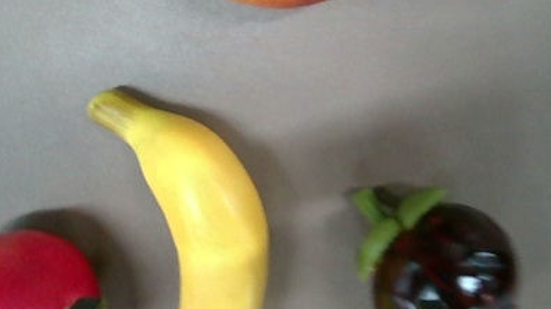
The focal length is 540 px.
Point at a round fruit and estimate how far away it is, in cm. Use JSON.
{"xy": [430, 248], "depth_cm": 19.6}
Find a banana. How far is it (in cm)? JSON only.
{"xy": [201, 186], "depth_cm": 21.5}
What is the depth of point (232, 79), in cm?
23.4
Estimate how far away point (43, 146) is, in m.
0.253
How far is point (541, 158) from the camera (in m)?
0.228
